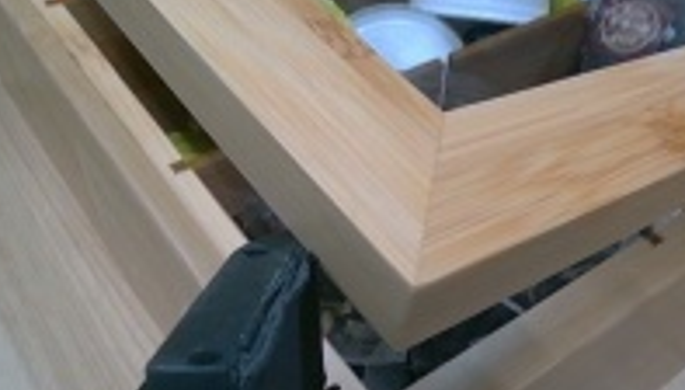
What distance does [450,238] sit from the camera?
87mm

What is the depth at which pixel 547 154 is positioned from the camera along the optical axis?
102 millimetres

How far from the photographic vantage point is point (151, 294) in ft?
0.68

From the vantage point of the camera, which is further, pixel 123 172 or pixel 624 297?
pixel 123 172

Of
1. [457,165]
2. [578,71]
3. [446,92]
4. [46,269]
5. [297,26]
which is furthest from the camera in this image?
[46,269]

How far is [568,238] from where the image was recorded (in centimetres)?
9.4

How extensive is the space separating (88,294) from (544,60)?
146 mm

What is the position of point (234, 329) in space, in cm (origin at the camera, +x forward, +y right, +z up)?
(7.4, -1.0, -1.3)

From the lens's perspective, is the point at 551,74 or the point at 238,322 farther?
the point at 551,74

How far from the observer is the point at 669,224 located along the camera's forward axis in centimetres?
15.0

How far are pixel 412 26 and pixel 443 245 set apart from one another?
0.474 ft

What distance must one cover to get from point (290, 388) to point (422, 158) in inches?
1.34

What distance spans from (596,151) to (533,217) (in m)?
0.02

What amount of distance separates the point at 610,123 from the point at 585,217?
0.03 meters

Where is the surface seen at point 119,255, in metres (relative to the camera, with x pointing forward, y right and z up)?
(0.225, -0.061, -0.017)

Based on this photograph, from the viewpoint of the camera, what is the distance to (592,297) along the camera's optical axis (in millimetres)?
138

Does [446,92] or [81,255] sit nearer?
[446,92]

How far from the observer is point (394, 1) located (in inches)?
10.22

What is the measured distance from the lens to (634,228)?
107 mm

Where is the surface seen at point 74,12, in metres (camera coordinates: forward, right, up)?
(0.198, -0.064, 0.044)

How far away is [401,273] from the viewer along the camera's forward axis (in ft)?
0.27

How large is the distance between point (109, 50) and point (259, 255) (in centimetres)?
11.7

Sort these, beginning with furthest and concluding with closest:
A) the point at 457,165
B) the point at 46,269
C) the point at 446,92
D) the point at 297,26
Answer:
the point at 46,269, the point at 446,92, the point at 297,26, the point at 457,165
